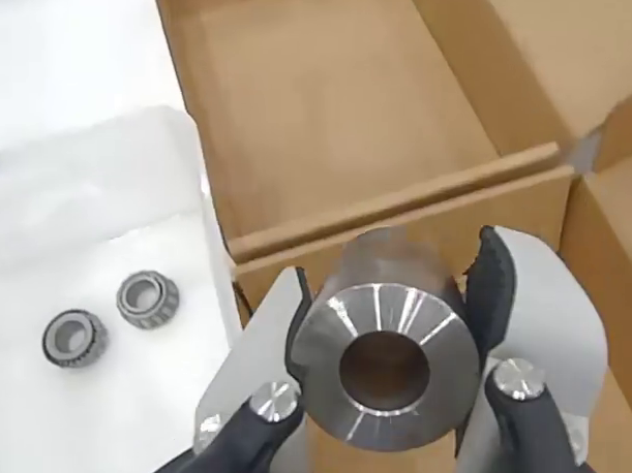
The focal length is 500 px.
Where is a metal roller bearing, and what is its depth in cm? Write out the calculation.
Location: (148, 296)
Opposite edges: (120, 286), (175, 313)
Size in the image = √((175 − 120)² + (313 − 286)²) = 61 px
Physical size ≈ 3.9 cm
Distance from the camera = focal length × physical size ÷ size in the image = 500 × 3.9 ÷ 61 = 32.0 cm
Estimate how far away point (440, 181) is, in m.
0.28
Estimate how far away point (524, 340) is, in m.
0.09
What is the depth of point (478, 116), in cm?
36.9
